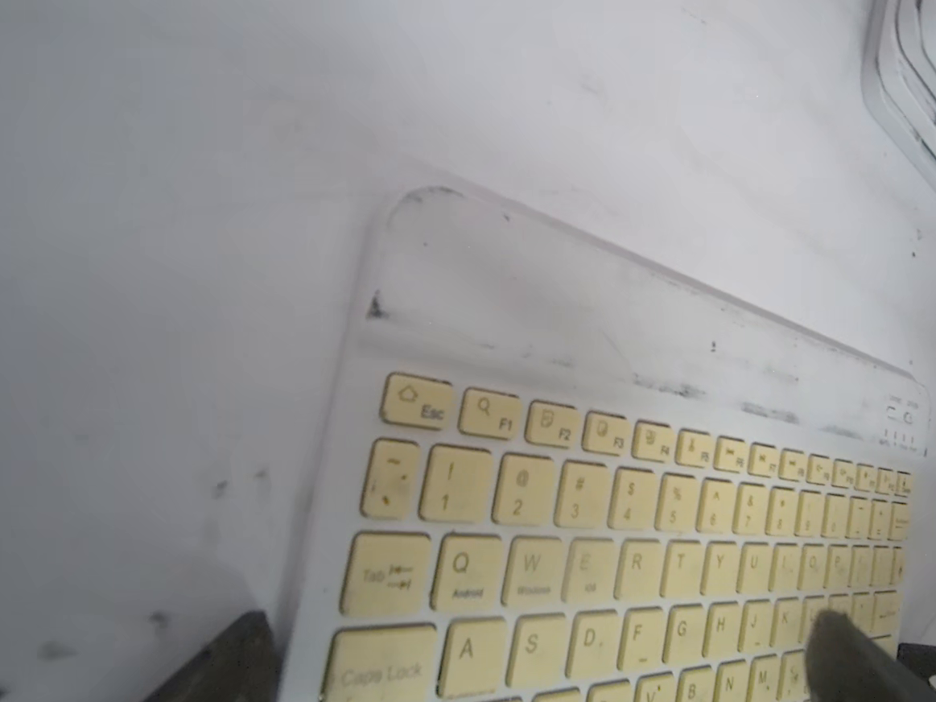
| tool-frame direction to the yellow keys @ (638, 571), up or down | down |
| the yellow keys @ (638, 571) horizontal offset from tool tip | right: 2.4 cm |
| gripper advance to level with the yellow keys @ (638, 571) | 3.9 cm |
